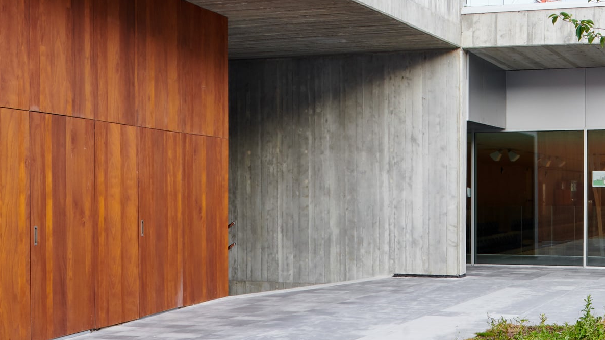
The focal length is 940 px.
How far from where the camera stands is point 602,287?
1462 centimetres

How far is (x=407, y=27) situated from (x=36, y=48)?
6.63 metres

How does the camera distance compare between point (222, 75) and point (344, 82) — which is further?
point (344, 82)

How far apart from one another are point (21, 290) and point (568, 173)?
1223 cm

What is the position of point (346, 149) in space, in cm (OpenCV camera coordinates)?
(81, -38, 1714)

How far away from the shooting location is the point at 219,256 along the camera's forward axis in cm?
1342

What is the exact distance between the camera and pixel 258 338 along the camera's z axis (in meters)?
9.75

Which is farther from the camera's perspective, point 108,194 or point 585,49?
point 585,49

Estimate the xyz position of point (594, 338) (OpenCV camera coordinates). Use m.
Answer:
(2.67, 1.54, 8.56)

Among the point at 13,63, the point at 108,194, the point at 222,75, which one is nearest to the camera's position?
the point at 13,63

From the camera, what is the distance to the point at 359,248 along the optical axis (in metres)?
17.0

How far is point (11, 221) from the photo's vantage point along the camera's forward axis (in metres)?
9.14

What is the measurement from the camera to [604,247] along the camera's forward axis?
1827cm

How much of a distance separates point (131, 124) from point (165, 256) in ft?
6.07

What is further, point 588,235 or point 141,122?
point 588,235

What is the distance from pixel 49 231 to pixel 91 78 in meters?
1.79

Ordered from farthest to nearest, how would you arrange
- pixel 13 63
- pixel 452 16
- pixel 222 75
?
pixel 452 16
pixel 222 75
pixel 13 63

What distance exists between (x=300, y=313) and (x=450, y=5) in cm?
680

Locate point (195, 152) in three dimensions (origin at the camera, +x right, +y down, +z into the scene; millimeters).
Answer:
(-1440, -242, 12691)

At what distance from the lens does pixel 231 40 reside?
1568 centimetres

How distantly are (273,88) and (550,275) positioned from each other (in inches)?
242

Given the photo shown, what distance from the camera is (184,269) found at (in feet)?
40.9

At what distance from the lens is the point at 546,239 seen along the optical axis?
18.7 metres
